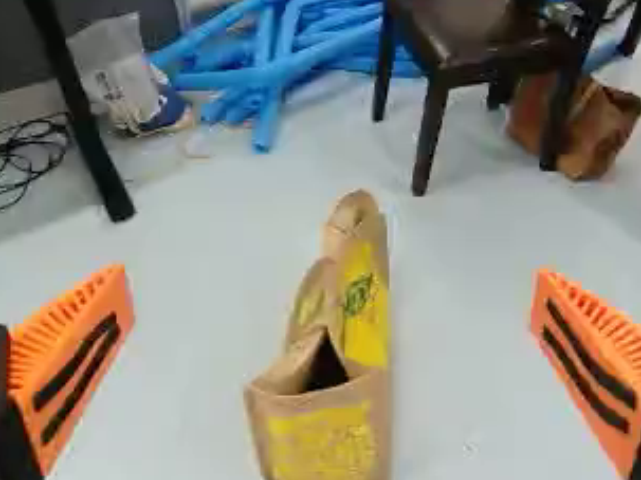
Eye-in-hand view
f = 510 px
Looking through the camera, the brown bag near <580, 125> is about 4.6 ft away.
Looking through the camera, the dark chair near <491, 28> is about 4.1 ft away.
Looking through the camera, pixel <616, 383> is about 0.4 ft away.
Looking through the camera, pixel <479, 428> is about 3.4 ft away.
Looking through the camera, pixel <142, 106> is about 5.1 ft away.
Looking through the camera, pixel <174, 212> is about 4.6 ft away.
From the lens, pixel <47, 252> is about 4.3 ft away.
